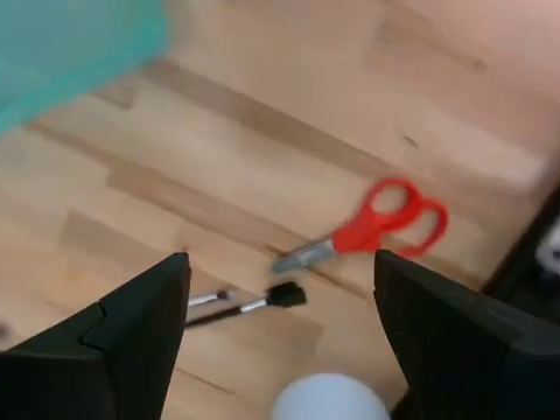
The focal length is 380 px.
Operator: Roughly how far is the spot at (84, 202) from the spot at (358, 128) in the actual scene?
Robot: Looks like 208 millimeters.
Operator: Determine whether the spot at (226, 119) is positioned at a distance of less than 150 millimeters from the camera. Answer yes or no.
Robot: no
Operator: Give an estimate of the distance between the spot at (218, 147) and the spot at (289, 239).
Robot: About 84 millimeters, straight-line.
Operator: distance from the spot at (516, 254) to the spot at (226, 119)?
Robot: Best guess: 217 millimeters.
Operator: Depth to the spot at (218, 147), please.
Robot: Estimated at 264 millimeters.
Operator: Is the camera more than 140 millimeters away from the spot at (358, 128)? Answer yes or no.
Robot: yes
